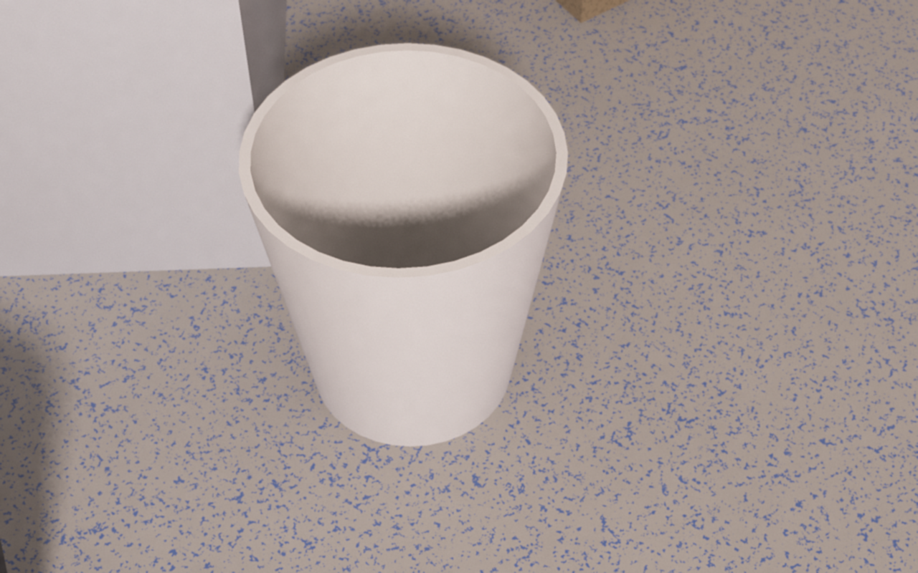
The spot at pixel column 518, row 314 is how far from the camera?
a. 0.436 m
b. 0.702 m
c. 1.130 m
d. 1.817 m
a. 0.436 m
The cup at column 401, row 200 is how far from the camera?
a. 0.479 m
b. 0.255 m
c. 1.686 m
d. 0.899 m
a. 0.479 m
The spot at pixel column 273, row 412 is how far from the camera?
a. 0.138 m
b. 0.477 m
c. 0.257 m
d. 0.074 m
b. 0.477 m
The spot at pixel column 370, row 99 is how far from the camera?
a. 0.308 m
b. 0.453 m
b. 0.453 m
